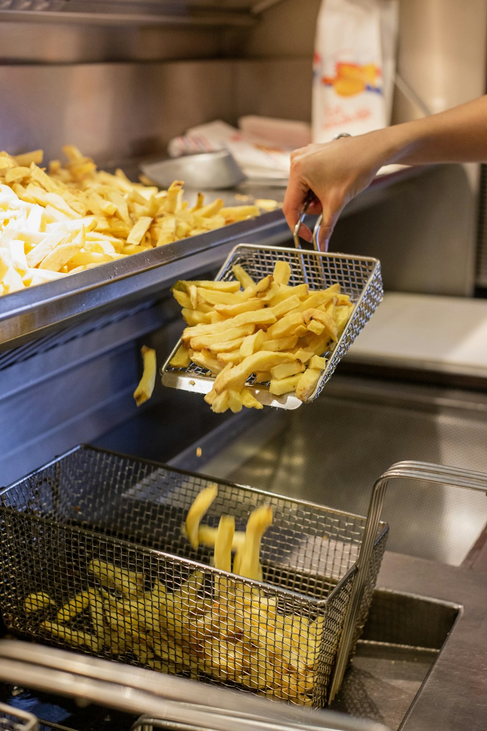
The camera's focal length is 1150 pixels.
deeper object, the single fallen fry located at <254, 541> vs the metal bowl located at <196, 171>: The metal bowl.
